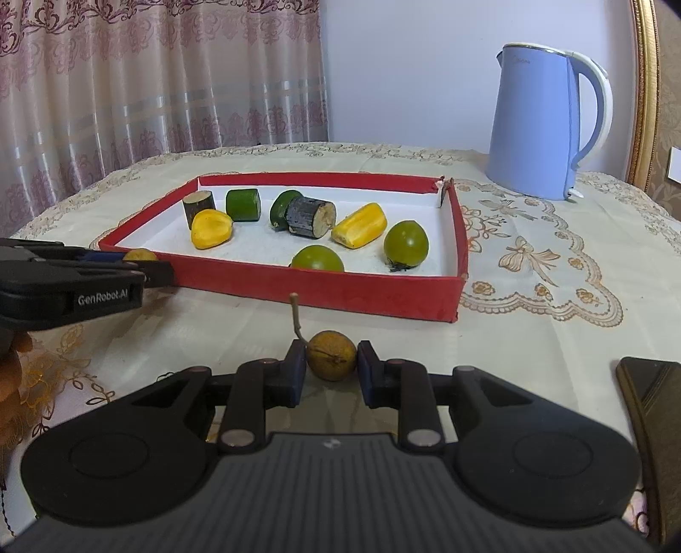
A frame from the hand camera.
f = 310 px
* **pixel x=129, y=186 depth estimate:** 54.9 cm
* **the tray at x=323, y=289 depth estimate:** 20.0 cm
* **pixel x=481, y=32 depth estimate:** 81.9 cm
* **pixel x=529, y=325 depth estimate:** 18.4 cm
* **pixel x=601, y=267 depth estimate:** 23.3 cm
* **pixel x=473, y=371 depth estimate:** 8.2 cm
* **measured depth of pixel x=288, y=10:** 100.6 cm
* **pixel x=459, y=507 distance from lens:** 3.7 cm
